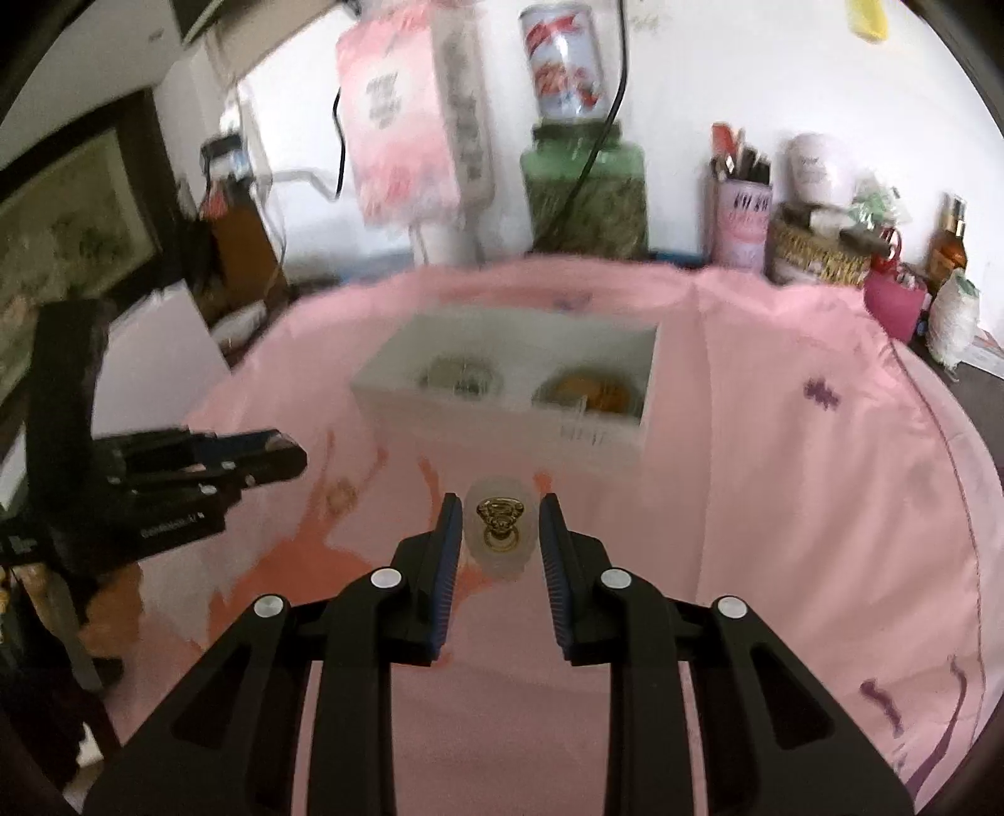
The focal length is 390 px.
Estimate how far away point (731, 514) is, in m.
0.166
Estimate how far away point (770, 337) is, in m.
0.260
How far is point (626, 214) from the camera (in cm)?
29.7
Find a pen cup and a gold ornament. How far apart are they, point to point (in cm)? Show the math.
Pen cup: at (744, 217), depth: about 26.4 cm
Gold ornament: at (501, 531), depth: about 11.9 cm
Offset in the image plane: about 30.6 cm
Depth offset = 26.4 - 11.9 = 14.5 cm
Straight-line distance = sqrt(offset in the image plane^2 + depth offset^2) = sqrt(30.6^2 + 14.5^2) = 33.9 cm
